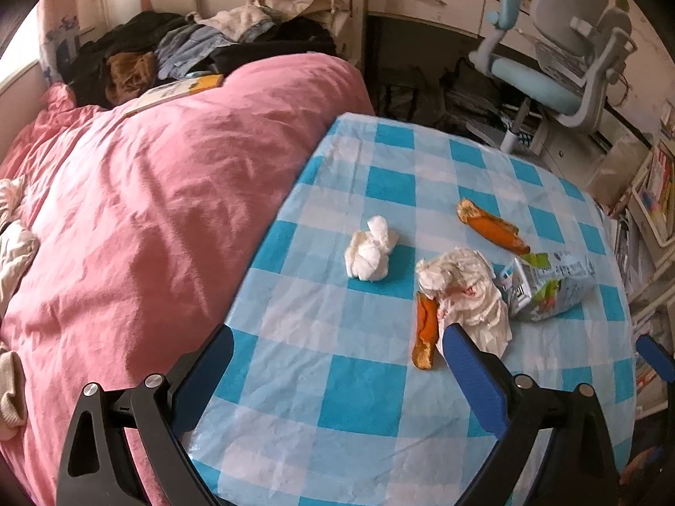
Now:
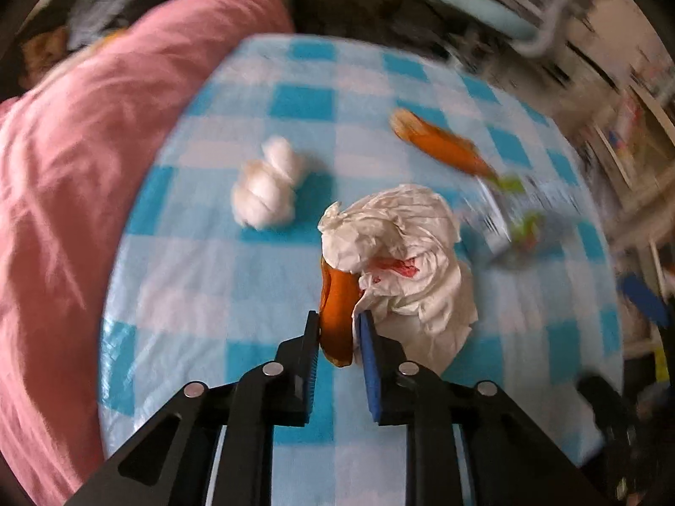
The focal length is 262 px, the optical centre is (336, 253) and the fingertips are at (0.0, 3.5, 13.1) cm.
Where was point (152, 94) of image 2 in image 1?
[267, 155]
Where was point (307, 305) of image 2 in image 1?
[393, 336]
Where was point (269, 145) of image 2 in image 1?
[371, 220]
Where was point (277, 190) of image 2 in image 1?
[378, 255]
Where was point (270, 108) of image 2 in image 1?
[365, 187]
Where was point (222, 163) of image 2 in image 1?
[332, 227]
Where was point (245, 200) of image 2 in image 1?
[355, 259]
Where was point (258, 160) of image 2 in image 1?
[363, 230]
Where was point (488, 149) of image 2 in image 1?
[528, 227]
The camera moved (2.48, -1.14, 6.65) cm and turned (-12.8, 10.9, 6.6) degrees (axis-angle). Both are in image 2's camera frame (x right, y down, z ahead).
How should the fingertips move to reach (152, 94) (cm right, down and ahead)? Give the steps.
In image 1: (267, 155)
Lens distortion: too large to triangulate
Depth by eye ≈ 15.7 cm
Right of the camera ≈ -16.6 cm
Down from the camera ≈ -14.3 cm
From the fingertips = (right, down, depth) - fingertips = (-16.6, -14.3, 15.7) - (0.0, 3.5, 13.1) = (-16.6, -17.8, 2.6) cm
Between the fingers? no
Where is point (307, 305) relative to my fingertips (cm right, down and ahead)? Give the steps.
In image 1: (393, 336)
Lens distortion: too large to triangulate
Depth by eye ≈ 13.4 cm
Right of the camera = (x - centre x) · depth / focal length = (307 - 336) · 13.4 / 262 = -1.5 cm
Down from the camera = (y - centre y) · depth / focal length = (305 - 253) · 13.4 / 262 = 2.7 cm
From the fingertips = (right, down, depth) - fingertips = (-1.5, 2.7, 13.4) - (0.0, 3.5, 13.1) = (-1.5, -0.8, 0.3) cm
Between the fingers? maybe
